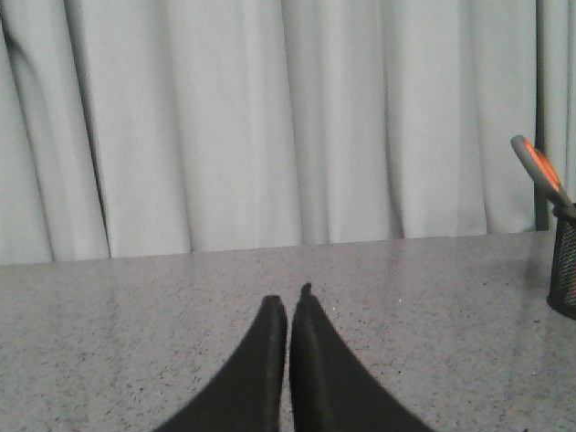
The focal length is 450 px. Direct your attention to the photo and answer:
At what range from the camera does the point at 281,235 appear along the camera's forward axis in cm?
63.9

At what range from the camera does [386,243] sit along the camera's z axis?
647 mm

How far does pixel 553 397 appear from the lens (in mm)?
320

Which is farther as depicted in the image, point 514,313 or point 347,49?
point 347,49

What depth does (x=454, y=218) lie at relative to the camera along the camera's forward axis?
670mm

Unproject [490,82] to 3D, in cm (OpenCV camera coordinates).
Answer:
(30.2, -19.9, 66.8)

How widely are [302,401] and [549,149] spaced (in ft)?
2.429

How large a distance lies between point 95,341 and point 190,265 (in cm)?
18.2

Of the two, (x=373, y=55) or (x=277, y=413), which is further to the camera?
(x=373, y=55)

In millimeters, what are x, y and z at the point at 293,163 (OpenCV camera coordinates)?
(8, -73, 617)

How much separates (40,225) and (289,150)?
1.112 feet

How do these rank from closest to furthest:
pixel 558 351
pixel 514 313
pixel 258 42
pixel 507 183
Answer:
1. pixel 558 351
2. pixel 514 313
3. pixel 258 42
4. pixel 507 183

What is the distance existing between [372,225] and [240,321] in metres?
0.302

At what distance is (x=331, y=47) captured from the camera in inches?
23.33

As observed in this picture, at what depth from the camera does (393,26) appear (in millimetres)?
613

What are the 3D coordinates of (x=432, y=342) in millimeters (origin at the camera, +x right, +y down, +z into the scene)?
(123, 108, 391)

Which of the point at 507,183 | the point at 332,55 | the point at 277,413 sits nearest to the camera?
the point at 277,413

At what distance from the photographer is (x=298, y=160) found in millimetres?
642

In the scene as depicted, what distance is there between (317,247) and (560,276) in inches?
11.69

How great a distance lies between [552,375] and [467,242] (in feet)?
1.034

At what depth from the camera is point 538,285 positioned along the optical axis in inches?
19.66

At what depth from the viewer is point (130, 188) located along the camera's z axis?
0.590 metres

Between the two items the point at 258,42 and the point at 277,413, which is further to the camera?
the point at 258,42
